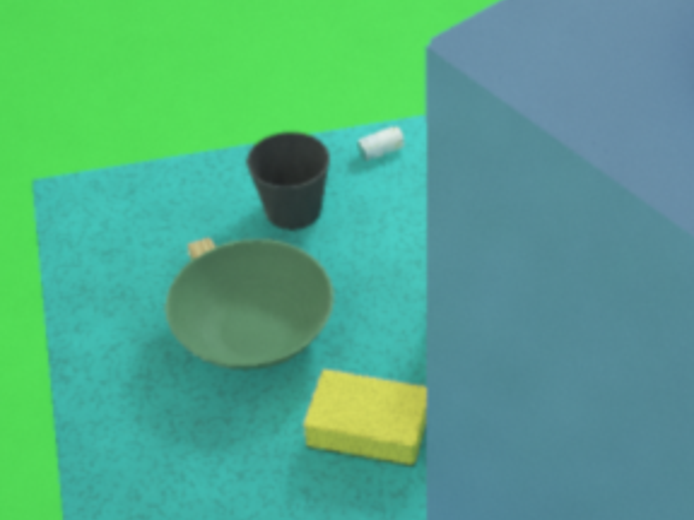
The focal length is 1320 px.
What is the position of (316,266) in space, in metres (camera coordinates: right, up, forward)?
(-0.031, -0.007, 1.393)

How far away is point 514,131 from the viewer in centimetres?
66.3

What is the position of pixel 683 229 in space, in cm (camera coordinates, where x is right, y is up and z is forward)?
(15.3, 1.4, 59.3)

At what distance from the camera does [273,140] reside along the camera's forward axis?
1.493 meters

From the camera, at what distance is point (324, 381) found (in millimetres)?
1300

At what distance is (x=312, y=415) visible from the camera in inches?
50.10

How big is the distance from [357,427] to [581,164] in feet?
2.200

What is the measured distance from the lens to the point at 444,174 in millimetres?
739

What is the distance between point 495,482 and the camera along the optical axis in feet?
2.927

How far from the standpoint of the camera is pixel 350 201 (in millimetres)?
1527

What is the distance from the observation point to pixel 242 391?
1.347 meters

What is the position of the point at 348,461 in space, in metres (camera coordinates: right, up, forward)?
(0.001, -0.196, 1.282)

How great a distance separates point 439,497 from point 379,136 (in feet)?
2.178

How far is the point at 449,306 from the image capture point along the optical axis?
0.815 meters
